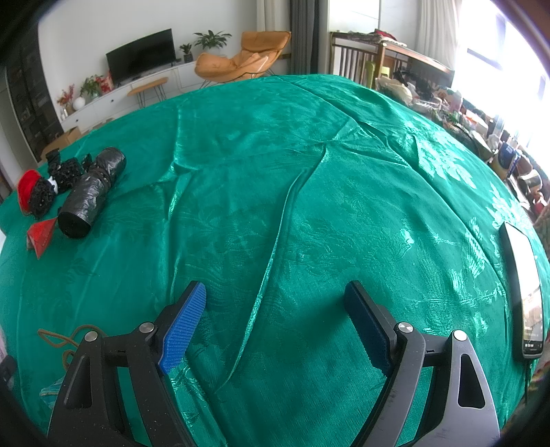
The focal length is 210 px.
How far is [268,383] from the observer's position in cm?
8.1

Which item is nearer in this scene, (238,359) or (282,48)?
(238,359)

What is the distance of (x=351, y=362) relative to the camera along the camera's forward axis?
8.5cm

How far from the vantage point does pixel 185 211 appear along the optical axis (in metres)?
0.15

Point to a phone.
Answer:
(526,292)

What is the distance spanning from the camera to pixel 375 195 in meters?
0.15

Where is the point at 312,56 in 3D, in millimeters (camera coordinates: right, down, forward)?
(408, -1760, 1618)

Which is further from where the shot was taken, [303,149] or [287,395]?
[303,149]

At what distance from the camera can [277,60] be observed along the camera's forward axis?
1.88 metres

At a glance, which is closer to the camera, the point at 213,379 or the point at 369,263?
the point at 213,379

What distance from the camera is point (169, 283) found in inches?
4.49

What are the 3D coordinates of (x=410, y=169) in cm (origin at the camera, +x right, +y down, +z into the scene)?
(13.9, -6.0, 17.7)

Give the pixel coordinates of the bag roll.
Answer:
(89, 193)

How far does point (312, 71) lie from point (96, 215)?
2366mm

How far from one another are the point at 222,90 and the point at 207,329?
0.42 m

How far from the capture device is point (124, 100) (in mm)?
1713

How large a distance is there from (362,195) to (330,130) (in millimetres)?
112

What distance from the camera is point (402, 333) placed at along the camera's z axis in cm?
6.2

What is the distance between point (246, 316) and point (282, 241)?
0.167ft
